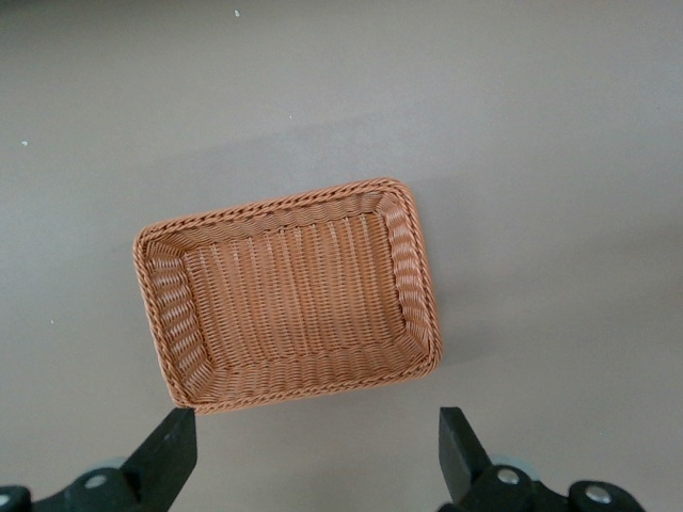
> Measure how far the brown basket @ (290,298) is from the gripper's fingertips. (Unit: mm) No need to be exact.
roughly 389 mm
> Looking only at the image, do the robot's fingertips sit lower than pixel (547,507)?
no
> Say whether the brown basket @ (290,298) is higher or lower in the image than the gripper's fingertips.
higher
